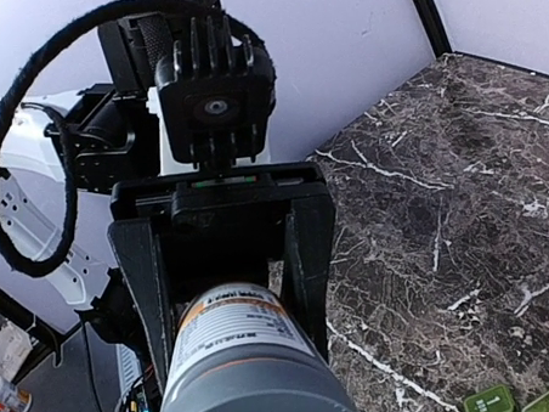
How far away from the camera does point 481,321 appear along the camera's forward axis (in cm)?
36.9

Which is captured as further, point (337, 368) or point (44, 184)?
point (44, 184)

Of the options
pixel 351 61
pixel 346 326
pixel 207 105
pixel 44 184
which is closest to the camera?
pixel 207 105

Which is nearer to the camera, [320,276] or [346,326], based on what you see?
[320,276]

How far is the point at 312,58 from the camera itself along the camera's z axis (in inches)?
28.81

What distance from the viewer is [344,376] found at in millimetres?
409

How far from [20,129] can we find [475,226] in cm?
47.3

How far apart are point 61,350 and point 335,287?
1.930 feet

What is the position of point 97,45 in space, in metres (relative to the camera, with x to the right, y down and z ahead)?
(-0.277, -0.256, 0.586)

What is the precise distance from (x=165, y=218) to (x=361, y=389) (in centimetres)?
31.1

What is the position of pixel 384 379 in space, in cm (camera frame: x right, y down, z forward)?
(11.1, 17.3, 38.2)

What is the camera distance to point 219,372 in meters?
0.081

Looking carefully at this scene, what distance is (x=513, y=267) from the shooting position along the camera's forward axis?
387 mm

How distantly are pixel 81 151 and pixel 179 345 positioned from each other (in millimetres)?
193

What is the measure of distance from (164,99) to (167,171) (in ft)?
0.258

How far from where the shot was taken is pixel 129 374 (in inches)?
22.74

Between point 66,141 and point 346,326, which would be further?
point 346,326

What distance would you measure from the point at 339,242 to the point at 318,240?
15.39 inches

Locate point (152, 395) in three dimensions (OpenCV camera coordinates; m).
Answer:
(-0.172, 0.262, 0.522)

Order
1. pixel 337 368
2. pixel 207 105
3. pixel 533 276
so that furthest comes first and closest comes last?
pixel 337 368
pixel 533 276
pixel 207 105

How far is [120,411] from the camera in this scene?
53.1 centimetres

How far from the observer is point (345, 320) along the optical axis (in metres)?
0.460

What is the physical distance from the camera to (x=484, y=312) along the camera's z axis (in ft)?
1.226
